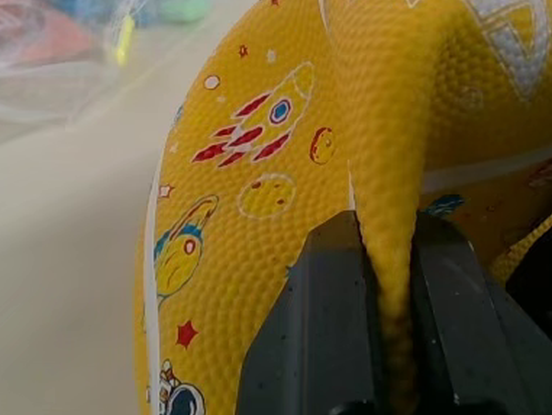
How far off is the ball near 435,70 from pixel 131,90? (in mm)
279
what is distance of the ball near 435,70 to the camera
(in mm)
79
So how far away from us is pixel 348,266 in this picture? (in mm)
72
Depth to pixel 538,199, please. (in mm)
120
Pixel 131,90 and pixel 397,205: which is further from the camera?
pixel 131,90
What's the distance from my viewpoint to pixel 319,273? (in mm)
72
